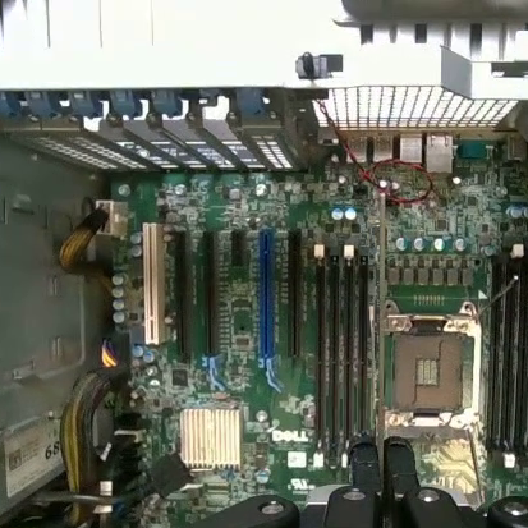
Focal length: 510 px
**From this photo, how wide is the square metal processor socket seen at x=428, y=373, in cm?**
4.9 centimetres

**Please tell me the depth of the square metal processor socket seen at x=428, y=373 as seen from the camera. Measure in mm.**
366 millimetres

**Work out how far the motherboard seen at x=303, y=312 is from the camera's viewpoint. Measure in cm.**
36.7 centimetres

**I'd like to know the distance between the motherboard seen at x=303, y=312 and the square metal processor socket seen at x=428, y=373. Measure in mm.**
101 millimetres

